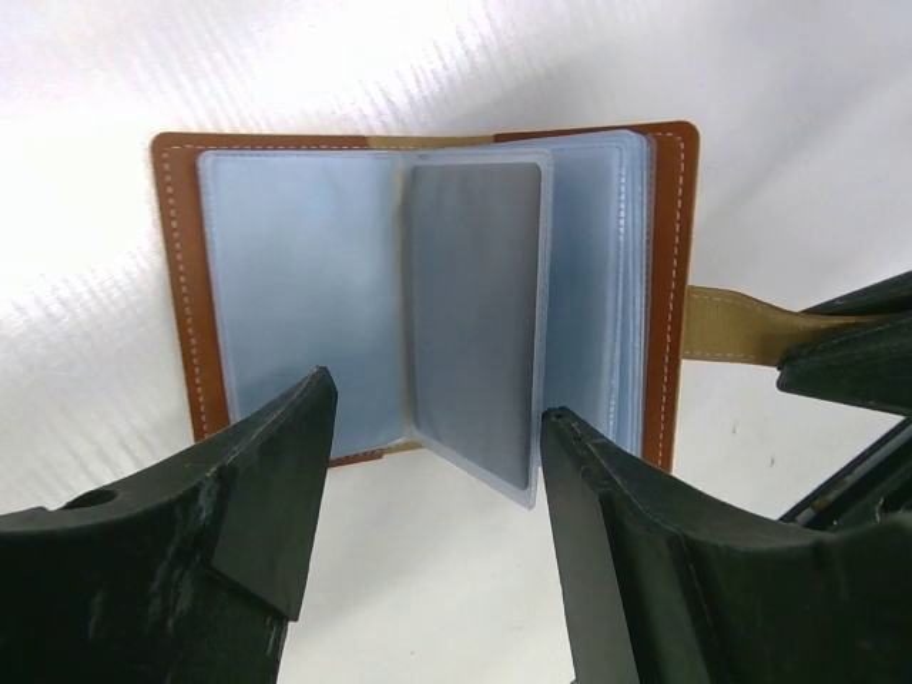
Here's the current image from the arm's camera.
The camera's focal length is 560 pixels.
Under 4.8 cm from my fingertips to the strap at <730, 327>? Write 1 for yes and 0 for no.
0
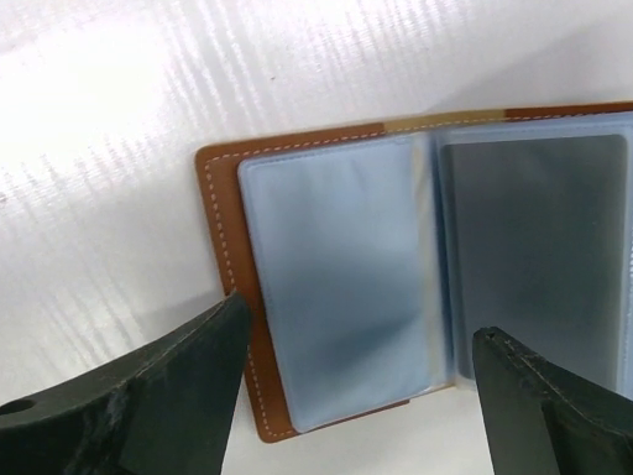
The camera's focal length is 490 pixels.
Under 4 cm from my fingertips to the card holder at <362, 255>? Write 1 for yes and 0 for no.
1
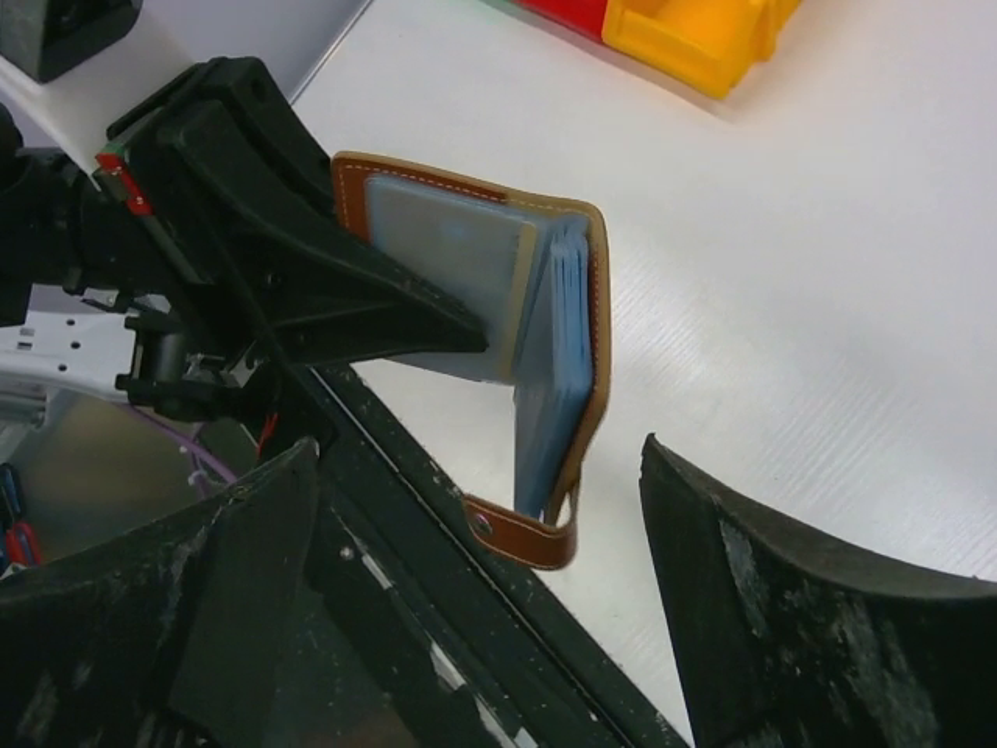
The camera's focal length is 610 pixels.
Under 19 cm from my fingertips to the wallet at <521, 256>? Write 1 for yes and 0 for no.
1
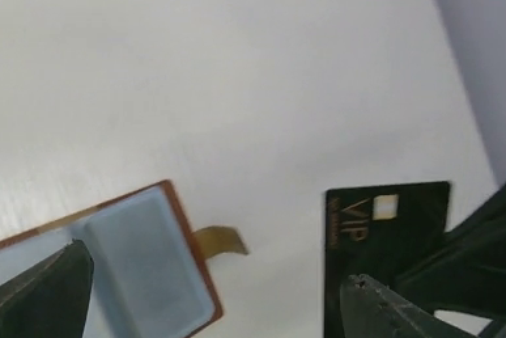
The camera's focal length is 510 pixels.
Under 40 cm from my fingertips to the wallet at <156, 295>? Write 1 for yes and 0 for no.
1
